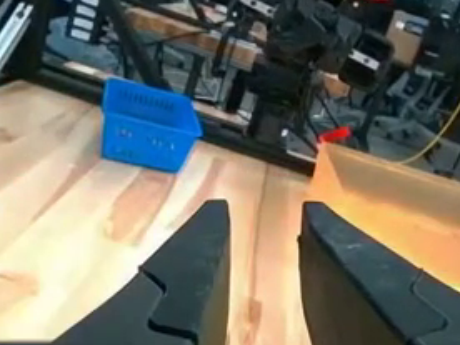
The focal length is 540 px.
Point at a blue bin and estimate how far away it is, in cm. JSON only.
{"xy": [150, 135], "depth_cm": 59.9}
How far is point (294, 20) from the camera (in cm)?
55.7
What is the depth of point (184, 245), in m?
0.083
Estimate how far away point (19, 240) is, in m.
0.412
